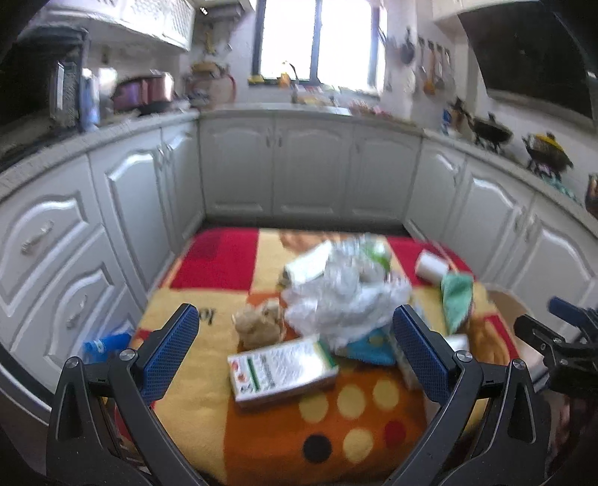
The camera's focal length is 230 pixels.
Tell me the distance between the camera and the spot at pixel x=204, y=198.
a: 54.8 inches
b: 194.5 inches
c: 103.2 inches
a

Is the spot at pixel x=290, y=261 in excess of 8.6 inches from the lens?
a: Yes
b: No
a

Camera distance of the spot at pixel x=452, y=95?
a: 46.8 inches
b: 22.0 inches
a

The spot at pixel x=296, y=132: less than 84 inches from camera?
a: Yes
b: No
a

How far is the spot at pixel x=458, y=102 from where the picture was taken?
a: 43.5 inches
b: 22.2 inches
a

